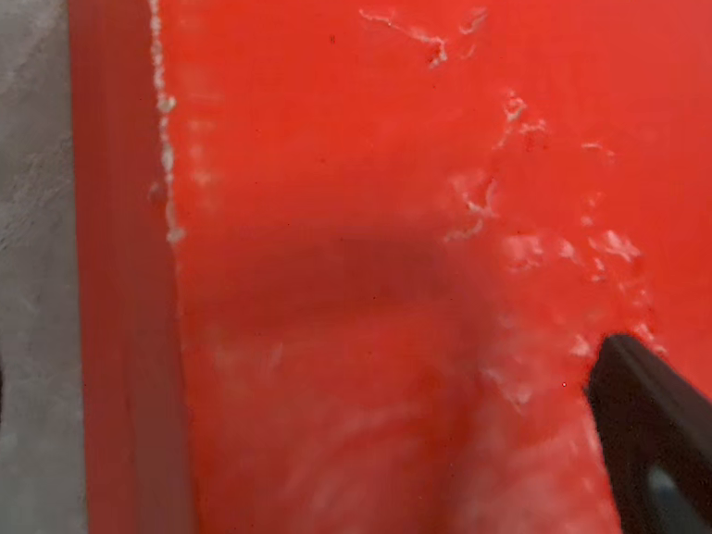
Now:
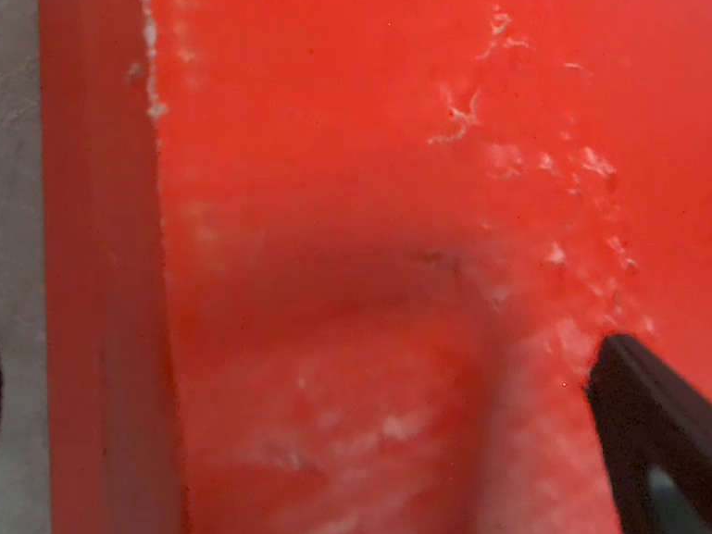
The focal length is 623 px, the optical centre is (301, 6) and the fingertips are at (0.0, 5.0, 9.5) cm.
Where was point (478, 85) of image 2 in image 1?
[494, 176]
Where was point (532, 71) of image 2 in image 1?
[550, 156]
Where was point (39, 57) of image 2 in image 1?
[72, 137]
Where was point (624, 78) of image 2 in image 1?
[647, 153]
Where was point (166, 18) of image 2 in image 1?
[182, 143]
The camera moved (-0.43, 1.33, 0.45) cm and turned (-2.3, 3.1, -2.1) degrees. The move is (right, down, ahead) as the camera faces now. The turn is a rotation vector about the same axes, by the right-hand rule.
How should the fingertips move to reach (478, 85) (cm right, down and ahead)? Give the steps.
Same point in image 1: (494, 176)
Lens distortion: small, but non-square pixels can throw off triangulation
Depth by eye ≈ 12.1 cm
Right of the camera = (x − centre x) × depth ÷ focal length = (478 − 301) × 12.1 ÷ 623 = 3.4 cm
Down from the camera = (y − centre y) × depth ÷ focal length = (85 − 6) × 12.1 ÷ 623 = 1.5 cm
From the fingertips = (right, down, depth) − fingertips = (3.4, 1.5, 12.1) − (0.0, 5.0, 9.5) = (3.4, -3.5, 2.6) cm
Is that point where the fingertips would close? no
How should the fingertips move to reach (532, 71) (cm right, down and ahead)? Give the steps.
Same point in image 1: (550, 156)
Lens distortion: small, but non-square pixels can throw off triangulation
Depth by eye ≈ 13.1 cm
Right of the camera = (x − centre x) × depth ÷ focal length = (532 − 301) × 13.1 ÷ 623 = 4.9 cm
Down from the camera = (y − centre y) × depth ÷ focal length = (71 − 6) × 13.1 ÷ 623 = 1.4 cm
From the fingertips = (right, down, depth) − fingertips = (4.9, 1.4, 13.1) − (0.0, 5.0, 9.5) = (4.9, -3.6, 3.6) cm
Is that point where the fingertips would close? no
